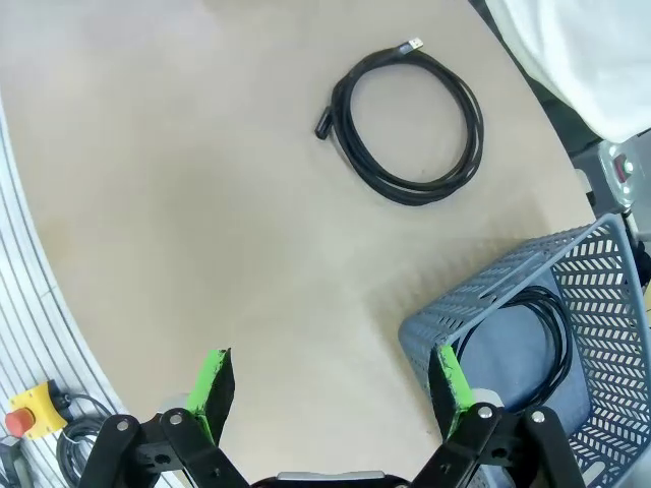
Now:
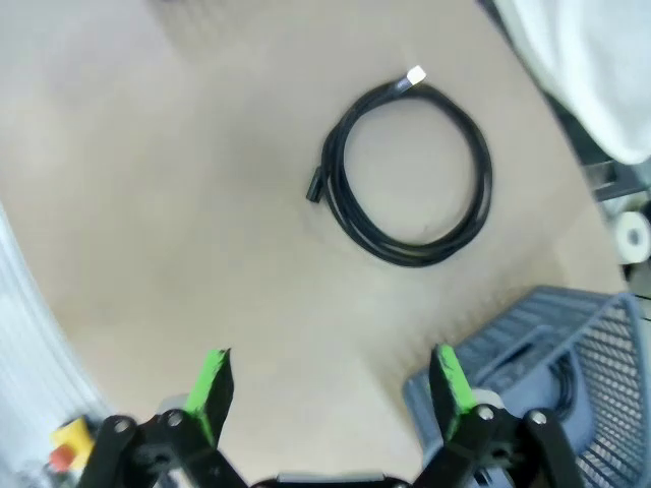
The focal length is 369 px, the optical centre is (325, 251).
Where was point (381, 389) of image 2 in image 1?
[379, 331]
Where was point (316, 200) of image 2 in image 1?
[324, 137]
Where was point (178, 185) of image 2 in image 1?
[194, 116]
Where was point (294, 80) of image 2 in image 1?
[310, 40]
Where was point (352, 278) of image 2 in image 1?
[354, 211]
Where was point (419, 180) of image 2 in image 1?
[417, 130]
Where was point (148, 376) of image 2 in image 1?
[133, 307]
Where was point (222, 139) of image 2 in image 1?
[241, 80]
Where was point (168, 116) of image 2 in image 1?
[192, 58]
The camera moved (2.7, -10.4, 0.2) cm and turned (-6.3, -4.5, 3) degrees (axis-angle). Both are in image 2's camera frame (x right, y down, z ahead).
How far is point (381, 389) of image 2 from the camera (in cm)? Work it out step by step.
In image 1: (379, 331)
Lens distortion: too large to triangulate
Depth ≈ 35.2 cm
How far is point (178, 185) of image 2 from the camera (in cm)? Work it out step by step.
In image 1: (194, 116)
Lens distortion: too large to triangulate
Depth ≈ 33.0 cm
